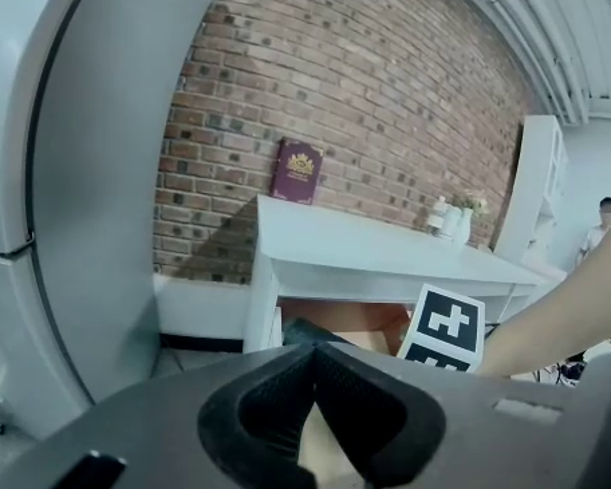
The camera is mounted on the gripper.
Q: Please tell me the depth of the surface at (225, 140) as seen from the camera. (in centimeters) No need to be exact. Spell it out.
A: Sixty-four centimetres.
Q: What's the distance to the brick wall at (358, 70) from the camera position? (in centimeters) No need to be exact. Spell it out.
A: Sixty-six centimetres.
Q: Where along the depth axis is the surface at (402, 304), counting from the camera? (in centimeters) No need to be exact. Spell it out.
A: Forty centimetres.
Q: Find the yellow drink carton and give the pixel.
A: Not in the image.
